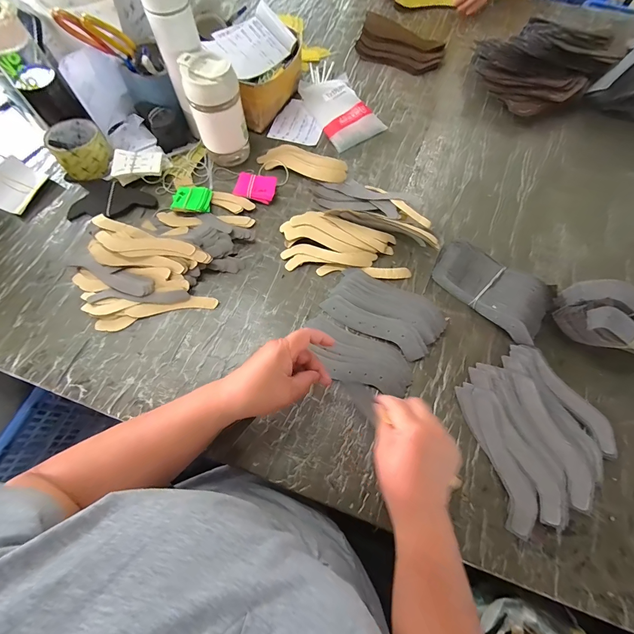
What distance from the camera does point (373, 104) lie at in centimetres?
66.9

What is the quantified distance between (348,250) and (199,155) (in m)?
0.343

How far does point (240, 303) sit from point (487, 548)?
0.442 m

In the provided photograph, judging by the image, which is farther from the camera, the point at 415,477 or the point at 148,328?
the point at 148,328

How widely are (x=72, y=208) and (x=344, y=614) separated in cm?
68.3

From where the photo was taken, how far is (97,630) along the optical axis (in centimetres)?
17.3

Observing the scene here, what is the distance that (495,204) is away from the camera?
0.567m

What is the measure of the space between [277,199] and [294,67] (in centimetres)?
26.8

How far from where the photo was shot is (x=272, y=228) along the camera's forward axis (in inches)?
21.45

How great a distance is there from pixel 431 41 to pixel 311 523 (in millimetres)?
975

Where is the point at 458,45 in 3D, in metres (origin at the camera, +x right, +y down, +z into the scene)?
(0.326, -0.627, 0.737)

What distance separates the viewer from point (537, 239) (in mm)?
541

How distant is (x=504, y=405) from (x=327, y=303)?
27.5cm

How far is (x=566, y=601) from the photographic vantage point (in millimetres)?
344

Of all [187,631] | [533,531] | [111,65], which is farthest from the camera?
[111,65]

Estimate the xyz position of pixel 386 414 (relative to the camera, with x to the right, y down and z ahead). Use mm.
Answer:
(75, 105, 343)

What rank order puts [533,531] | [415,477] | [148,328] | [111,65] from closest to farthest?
[415,477]
[533,531]
[148,328]
[111,65]

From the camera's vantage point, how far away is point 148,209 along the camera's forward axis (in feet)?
1.819

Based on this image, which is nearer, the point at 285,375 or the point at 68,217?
the point at 285,375

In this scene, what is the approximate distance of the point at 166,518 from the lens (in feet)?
0.810

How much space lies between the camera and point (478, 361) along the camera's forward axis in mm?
453

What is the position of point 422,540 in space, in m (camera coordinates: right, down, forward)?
(0.097, 0.207, 0.296)
